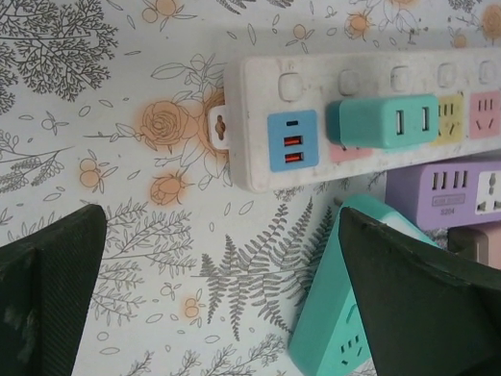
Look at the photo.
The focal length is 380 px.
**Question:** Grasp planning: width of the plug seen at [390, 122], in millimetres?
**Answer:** Looks like 25 millimetres.

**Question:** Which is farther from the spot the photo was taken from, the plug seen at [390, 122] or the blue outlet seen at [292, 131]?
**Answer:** The blue outlet is farther.

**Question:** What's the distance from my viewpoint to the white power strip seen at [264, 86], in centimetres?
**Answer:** Looks like 21.1 centimetres.

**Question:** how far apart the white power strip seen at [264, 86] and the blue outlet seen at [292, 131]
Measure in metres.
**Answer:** Close to 0.032 metres.

